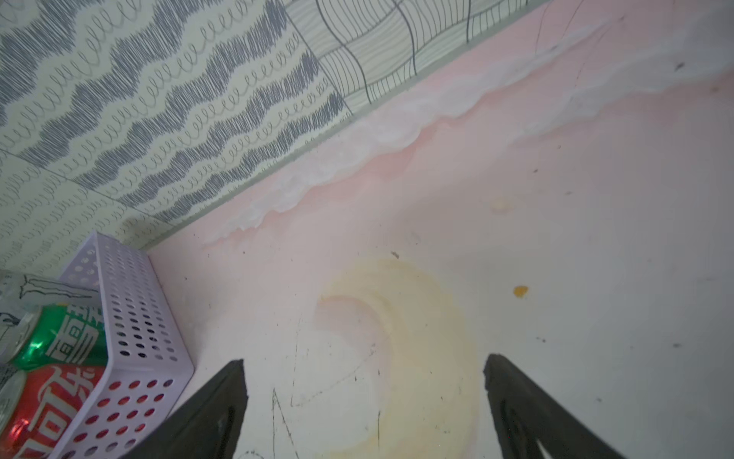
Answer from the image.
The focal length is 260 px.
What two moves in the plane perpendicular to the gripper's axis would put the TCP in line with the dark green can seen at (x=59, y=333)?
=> 32.1 centimetres left; 12.8 centimetres down
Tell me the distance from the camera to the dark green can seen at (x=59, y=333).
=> 26.9 centimetres
